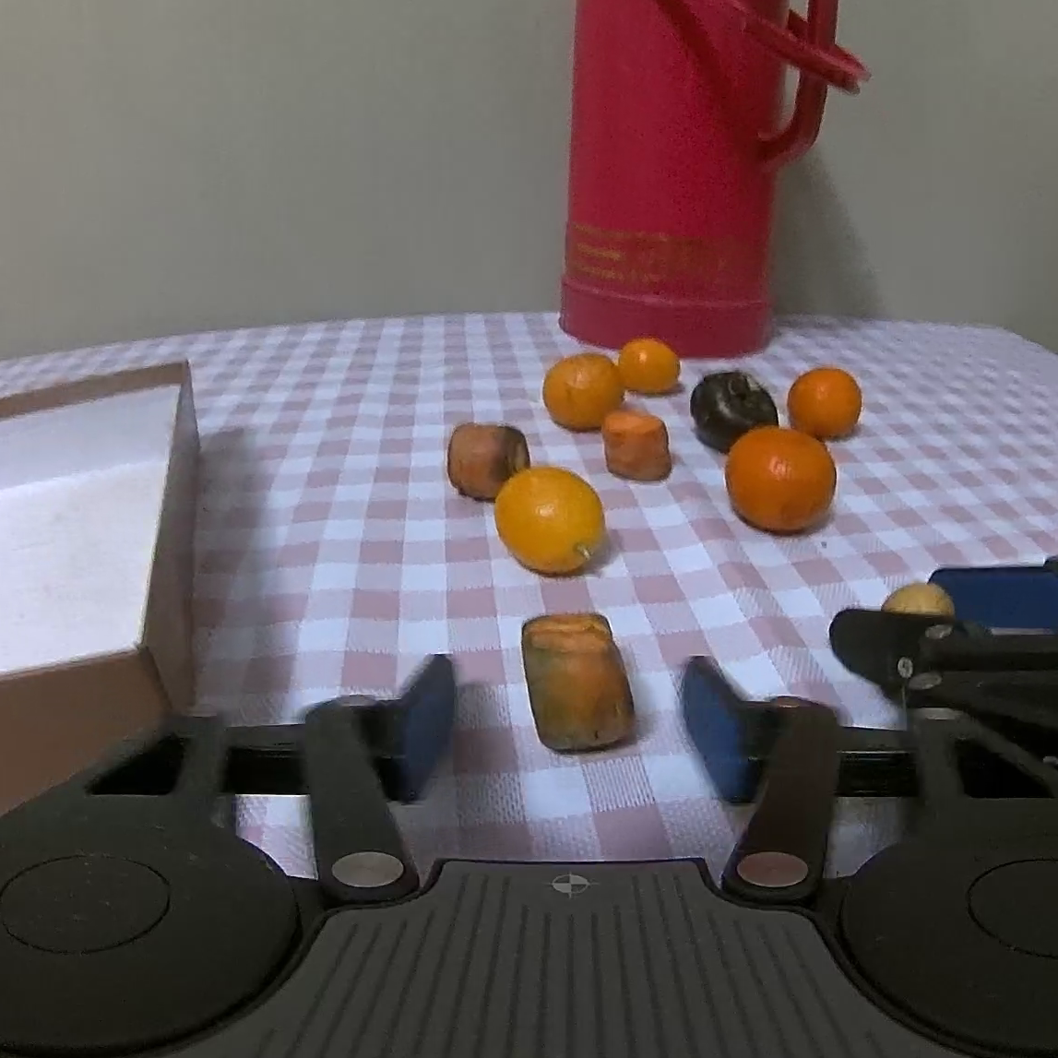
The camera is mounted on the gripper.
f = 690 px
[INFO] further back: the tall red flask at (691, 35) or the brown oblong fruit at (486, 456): the tall red flask
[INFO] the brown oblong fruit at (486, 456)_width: 3 cm
